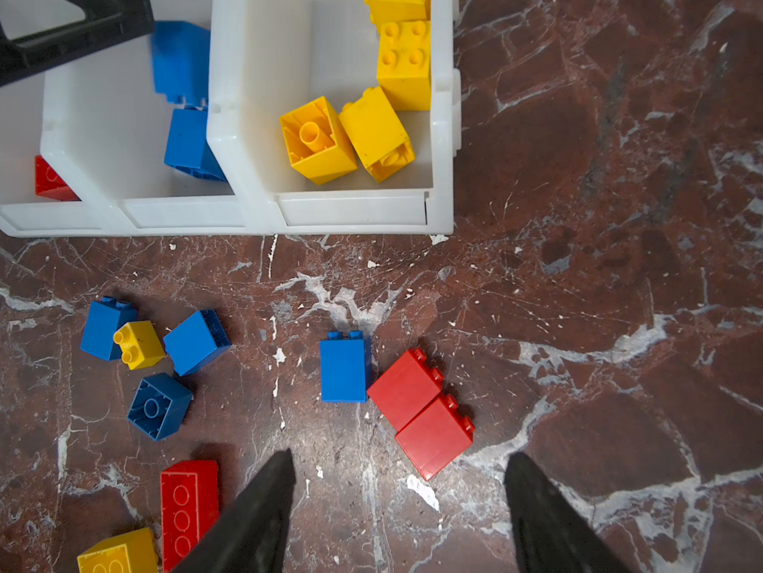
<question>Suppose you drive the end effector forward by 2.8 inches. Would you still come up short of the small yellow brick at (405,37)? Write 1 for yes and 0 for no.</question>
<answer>1</answer>
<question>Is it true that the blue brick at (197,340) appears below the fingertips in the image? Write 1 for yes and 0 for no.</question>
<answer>0.</answer>
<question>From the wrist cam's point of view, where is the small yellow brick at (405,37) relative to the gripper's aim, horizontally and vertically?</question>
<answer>Right 0.1 inches and up 4.4 inches.</answer>
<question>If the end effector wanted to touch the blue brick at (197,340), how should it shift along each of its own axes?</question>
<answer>Left 5.9 inches, down 2.7 inches and forward 5.5 inches.</answer>
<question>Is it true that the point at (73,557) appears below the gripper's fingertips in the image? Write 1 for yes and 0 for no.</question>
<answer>1.</answer>
